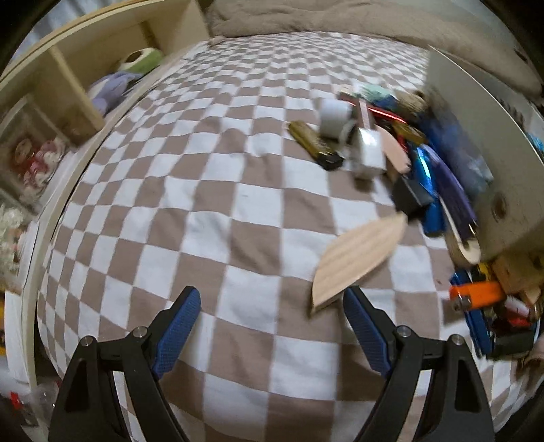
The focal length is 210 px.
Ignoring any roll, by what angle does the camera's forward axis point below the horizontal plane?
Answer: 58°
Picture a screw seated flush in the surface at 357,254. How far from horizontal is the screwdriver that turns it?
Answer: 81°
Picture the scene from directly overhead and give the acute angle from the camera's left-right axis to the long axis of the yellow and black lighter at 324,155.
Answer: 64°
